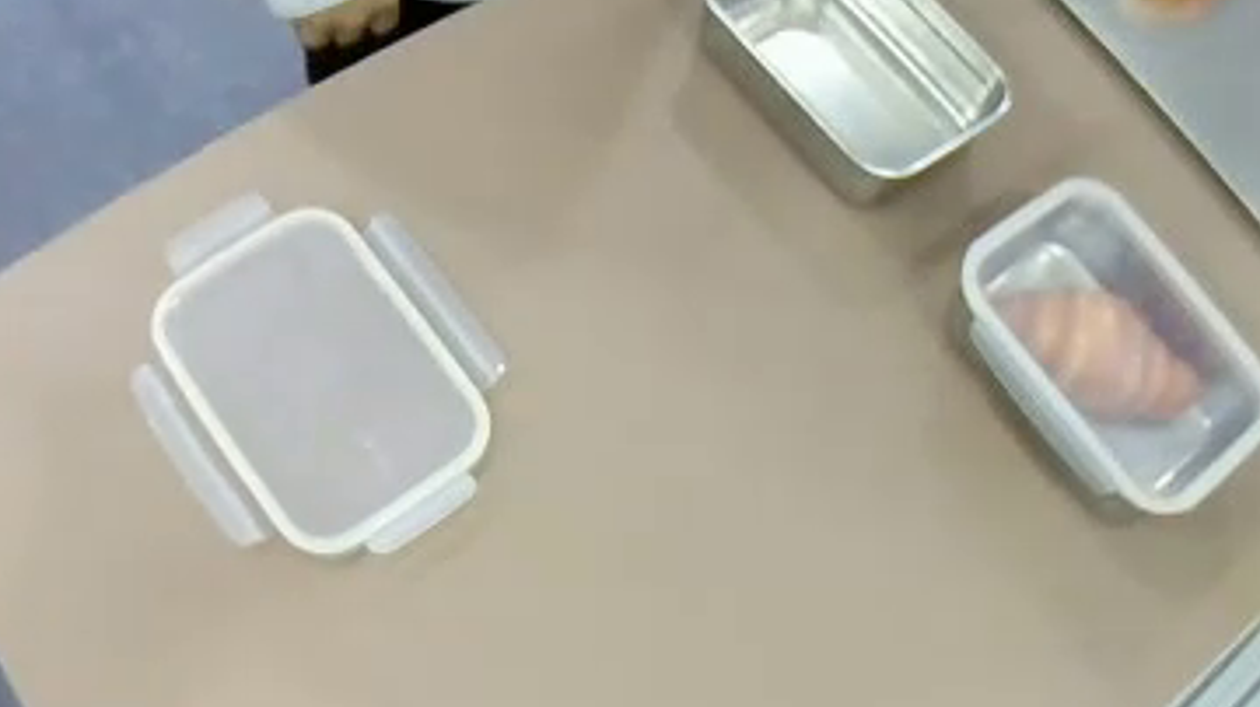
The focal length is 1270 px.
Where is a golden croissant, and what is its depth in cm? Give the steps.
Pixel: (1100, 351)
Edges: (1040, 291), (1166, 417)
Size in the image = sqrt((1166 - 1040)**2 + (417 - 291)**2) = 178 px
Actual size ~ 10.9 cm
Depth = focal length * actual size / size in the image = 1270 * 10.9 / 178 = 77.8 cm
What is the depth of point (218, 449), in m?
0.647
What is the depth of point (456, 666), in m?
0.638
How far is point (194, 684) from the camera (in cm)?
61.3
